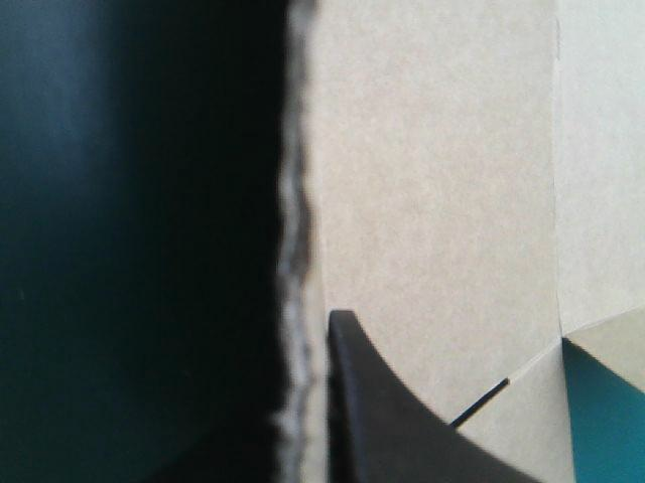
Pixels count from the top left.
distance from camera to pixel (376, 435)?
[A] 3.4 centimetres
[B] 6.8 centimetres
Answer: [B] 6.8 centimetres
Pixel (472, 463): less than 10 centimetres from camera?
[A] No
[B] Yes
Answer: [B] Yes
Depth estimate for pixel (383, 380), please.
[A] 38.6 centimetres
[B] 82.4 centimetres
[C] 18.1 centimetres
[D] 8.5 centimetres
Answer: [D] 8.5 centimetres
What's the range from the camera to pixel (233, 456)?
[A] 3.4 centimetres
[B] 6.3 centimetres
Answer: [B] 6.3 centimetres
